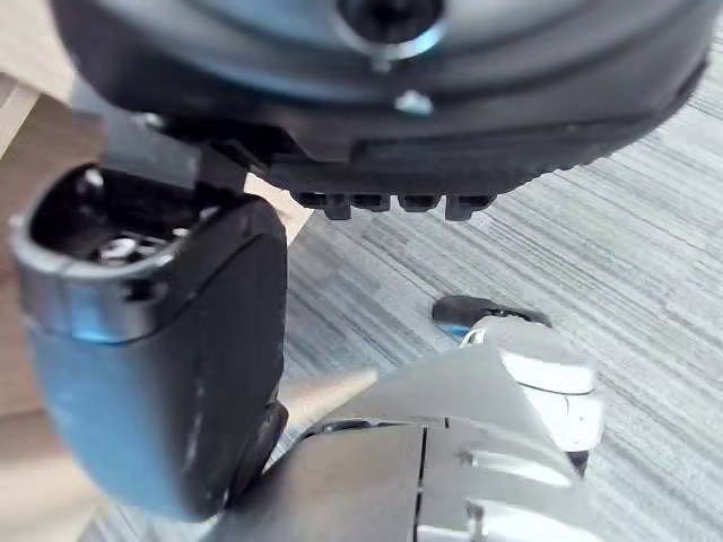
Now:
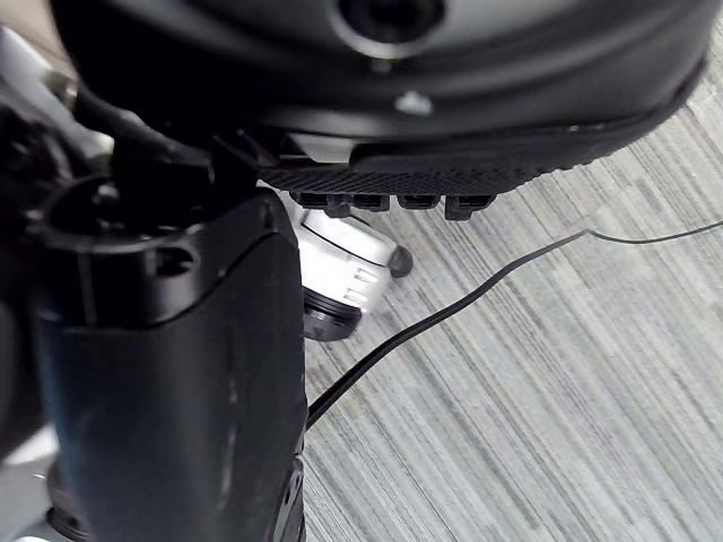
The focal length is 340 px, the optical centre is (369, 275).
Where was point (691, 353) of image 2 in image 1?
out of view
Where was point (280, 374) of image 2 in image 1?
on the gripper
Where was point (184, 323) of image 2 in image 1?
on the gripper
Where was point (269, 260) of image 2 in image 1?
on the gripper
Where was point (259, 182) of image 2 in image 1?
on the gripper
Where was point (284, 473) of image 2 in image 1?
on the gripper
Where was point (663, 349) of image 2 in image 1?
out of view
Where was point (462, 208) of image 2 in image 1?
on the gripper
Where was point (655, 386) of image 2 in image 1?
out of view
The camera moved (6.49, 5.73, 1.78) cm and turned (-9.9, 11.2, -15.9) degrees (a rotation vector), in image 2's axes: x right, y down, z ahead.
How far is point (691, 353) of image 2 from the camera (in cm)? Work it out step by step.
Same point in image 1: out of view, so can't triangulate
Depth ≈ 53.7 cm
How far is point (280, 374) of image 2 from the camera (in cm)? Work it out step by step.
Same point in image 1: it moves with the camera, so can't triangulate
Depth ≈ 6.8 cm
